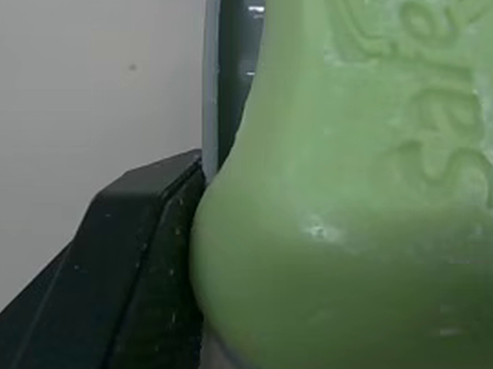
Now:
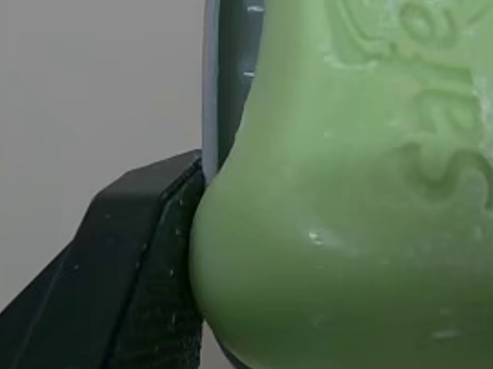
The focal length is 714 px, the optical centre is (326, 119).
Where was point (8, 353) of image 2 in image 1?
on the gripper
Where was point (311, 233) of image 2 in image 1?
moved
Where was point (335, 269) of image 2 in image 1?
moved
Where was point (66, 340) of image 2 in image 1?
on the gripper
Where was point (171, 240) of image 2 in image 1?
on the gripper
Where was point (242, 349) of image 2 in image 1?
on the gripper
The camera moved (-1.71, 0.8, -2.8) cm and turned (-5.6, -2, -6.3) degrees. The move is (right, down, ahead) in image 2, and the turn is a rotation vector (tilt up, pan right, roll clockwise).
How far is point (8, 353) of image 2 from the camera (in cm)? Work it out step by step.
Same point in image 1: it moves with the camera, so can't triangulate
Depth ≈ 6.1 cm
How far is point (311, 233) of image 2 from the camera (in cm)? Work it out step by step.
Same point in image 1: it moved, so can't triangulate
Depth ≈ 7.0 cm
